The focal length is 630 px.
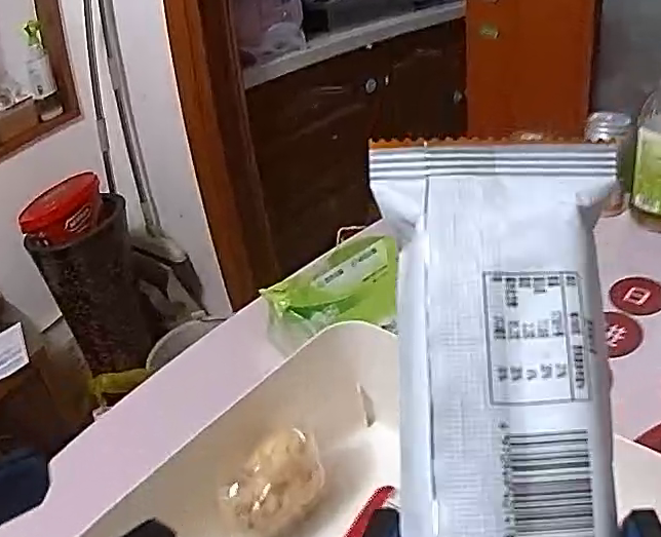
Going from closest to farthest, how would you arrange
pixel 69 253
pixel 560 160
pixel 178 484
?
pixel 560 160, pixel 178 484, pixel 69 253

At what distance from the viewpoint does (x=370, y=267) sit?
0.525 m

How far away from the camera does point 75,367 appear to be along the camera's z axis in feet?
4.832

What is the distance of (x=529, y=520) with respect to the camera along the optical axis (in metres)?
0.091

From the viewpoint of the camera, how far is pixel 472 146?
12.6 cm

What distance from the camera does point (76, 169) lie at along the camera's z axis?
5.004 feet

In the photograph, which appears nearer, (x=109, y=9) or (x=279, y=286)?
(x=279, y=286)

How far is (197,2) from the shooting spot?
1148 millimetres

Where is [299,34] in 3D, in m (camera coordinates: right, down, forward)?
(-0.102, -0.562, 1.454)

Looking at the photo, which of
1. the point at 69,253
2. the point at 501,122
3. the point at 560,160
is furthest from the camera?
the point at 69,253

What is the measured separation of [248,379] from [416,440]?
0.430m

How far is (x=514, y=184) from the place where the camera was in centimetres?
12.0

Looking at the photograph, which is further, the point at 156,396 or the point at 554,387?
the point at 156,396

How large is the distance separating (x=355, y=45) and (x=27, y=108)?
862mm

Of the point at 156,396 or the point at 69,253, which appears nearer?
the point at 156,396

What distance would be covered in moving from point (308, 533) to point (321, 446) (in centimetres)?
6.6

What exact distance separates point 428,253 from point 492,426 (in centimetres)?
3.5

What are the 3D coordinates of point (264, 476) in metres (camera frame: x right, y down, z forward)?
(-0.043, 0.119, 0.354)

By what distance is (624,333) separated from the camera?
484 mm

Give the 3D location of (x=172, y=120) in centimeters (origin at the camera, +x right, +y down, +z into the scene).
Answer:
(-36.6, -33.2, 136.5)

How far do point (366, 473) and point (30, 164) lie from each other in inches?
54.38

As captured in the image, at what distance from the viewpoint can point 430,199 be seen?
0.122 m

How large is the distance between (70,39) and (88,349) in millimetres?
755
